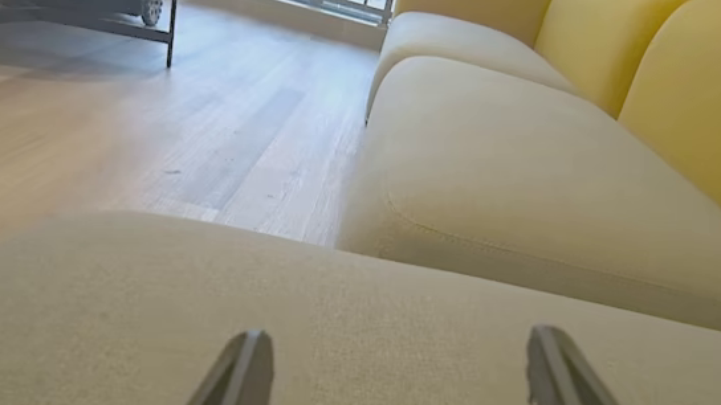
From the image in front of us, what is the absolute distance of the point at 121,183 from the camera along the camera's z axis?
1.44m

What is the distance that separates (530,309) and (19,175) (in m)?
1.23

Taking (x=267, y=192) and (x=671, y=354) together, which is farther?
(x=267, y=192)

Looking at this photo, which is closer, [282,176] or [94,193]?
[94,193]

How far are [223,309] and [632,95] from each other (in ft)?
5.02

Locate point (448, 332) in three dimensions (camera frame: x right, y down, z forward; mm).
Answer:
(56, 82, 398)

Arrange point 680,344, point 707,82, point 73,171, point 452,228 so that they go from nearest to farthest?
point 680,344 < point 452,228 < point 707,82 < point 73,171

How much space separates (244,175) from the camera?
1.65 m

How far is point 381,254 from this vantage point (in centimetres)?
70.4

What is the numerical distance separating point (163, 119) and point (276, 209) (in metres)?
0.59

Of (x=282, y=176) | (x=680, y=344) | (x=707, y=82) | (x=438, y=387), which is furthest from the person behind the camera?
(x=282, y=176)

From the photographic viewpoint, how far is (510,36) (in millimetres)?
2641

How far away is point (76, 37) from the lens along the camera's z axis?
2.50 metres

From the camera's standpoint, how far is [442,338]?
0.39m

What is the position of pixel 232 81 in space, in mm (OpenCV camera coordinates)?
(-458, -430, 2457)

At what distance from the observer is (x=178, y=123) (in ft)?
6.22

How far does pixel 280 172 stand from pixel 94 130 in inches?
18.37

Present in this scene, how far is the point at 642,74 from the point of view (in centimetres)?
163.1

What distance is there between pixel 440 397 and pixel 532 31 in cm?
274.5

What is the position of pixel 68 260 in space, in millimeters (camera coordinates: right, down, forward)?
(-182, 37, 413)

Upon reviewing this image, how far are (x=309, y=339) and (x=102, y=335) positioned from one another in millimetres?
108

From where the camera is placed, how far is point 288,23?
3915 millimetres

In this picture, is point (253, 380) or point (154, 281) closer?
point (253, 380)
